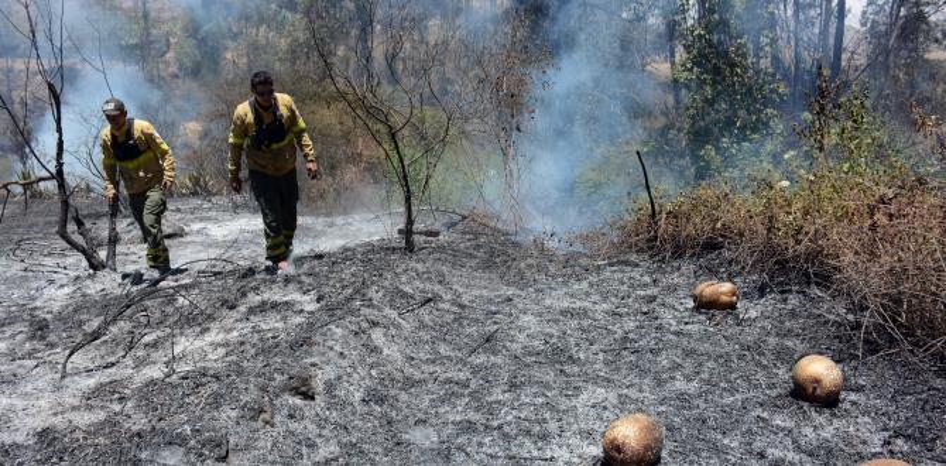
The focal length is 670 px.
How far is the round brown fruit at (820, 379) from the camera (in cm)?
346.7
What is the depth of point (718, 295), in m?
4.85
